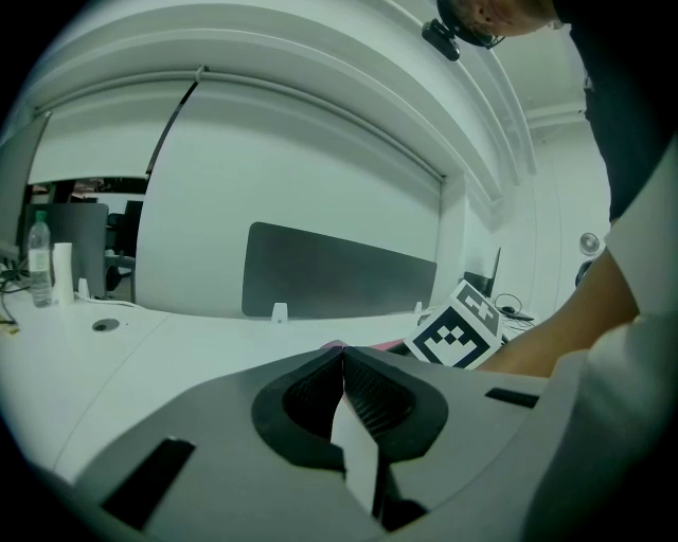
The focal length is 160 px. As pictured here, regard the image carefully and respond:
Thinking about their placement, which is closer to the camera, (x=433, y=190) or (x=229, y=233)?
(x=229, y=233)

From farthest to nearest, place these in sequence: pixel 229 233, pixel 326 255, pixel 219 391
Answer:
pixel 229 233
pixel 326 255
pixel 219 391

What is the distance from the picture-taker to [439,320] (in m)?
0.12

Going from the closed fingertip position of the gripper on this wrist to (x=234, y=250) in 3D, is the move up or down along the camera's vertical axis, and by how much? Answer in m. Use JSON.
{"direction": "up", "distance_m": 0.129}

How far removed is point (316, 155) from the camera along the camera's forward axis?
652mm

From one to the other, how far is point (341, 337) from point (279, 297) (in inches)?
7.34

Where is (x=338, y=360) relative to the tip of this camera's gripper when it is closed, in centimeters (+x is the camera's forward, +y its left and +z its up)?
(-1.3, 0.9, -0.6)

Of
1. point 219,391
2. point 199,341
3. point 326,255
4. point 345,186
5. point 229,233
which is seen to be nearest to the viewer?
point 219,391

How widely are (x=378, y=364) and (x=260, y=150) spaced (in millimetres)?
802

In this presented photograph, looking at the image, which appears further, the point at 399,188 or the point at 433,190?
the point at 433,190

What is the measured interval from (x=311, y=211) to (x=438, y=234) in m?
1.02

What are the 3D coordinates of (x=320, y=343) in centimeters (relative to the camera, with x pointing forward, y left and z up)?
(33.8, 4.5, -16.6)

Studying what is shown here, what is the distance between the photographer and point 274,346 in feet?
0.96

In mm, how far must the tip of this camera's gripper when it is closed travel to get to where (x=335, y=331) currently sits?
319

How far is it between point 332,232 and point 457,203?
1.04 meters

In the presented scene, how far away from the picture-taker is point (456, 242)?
3.373ft

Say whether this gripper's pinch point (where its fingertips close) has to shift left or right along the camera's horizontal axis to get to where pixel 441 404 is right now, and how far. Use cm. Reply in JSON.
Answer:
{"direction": "right", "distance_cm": 2.9}

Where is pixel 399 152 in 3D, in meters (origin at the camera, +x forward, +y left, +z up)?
(0.890, -0.394, 0.778)

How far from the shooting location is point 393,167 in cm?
87.4

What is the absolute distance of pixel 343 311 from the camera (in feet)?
1.61

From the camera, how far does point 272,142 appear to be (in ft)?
1.82

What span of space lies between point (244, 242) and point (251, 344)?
1.422ft

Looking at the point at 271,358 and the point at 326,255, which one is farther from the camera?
the point at 326,255

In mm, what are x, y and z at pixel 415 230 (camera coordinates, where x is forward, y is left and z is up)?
(1021, -515, 271)

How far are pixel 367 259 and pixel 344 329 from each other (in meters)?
0.22

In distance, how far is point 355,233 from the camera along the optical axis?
80.0cm

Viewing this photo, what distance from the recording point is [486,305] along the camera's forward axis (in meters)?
0.13
